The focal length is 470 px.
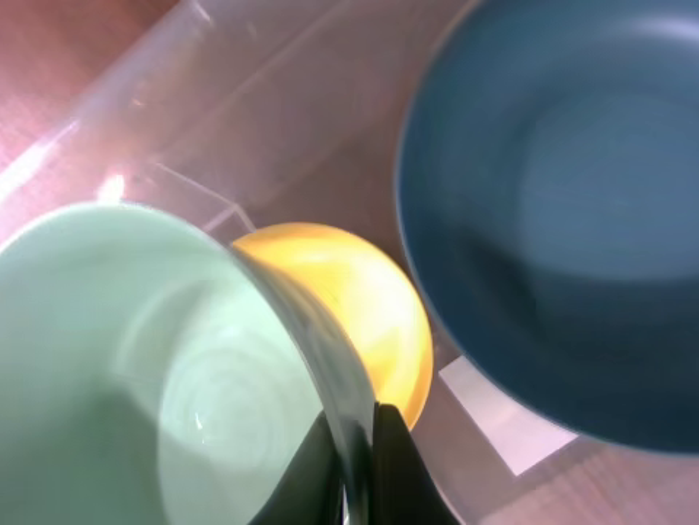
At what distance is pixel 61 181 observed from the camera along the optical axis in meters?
0.301

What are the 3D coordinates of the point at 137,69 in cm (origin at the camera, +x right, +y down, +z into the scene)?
(-13.2, -12.0, 29.1)

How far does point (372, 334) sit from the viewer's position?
8.19 inches

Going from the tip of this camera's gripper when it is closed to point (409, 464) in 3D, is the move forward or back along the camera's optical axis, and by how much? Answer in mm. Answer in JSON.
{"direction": "back", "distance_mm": 25}

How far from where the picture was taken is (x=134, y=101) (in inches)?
11.48

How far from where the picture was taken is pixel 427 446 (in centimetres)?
26.9

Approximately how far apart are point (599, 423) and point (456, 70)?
15.5 cm

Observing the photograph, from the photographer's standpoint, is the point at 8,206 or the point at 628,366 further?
the point at 8,206

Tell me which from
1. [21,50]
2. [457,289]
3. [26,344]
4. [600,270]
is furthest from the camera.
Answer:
[21,50]

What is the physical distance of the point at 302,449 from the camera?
7.6 cm

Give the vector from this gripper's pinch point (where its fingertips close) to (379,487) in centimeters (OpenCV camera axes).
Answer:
(0.5, -0.3, -2.9)

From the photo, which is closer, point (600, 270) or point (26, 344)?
point (26, 344)

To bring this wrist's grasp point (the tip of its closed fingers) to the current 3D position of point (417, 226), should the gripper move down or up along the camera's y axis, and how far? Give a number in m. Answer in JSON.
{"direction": "up", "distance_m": 0.049}

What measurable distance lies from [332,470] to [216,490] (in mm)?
91

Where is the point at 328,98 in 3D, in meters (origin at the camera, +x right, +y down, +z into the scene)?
(-0.012, -0.095, 0.272)

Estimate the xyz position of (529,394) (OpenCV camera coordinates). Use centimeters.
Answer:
(6.8, 5.0, 18.0)

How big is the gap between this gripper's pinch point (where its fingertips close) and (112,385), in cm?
9.3

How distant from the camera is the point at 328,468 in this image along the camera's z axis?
0.235 feet

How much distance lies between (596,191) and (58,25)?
0.336m

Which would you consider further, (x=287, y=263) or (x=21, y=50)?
(x=21, y=50)

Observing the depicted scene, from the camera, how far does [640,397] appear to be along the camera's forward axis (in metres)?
0.194

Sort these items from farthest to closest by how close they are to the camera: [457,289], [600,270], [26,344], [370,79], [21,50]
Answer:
[21,50]
[370,79]
[600,270]
[457,289]
[26,344]

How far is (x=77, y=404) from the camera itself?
0.473ft

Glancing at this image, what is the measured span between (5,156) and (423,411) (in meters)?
0.313

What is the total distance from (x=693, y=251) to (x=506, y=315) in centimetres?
9.5

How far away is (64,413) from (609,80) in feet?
0.895

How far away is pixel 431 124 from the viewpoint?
0.203 meters
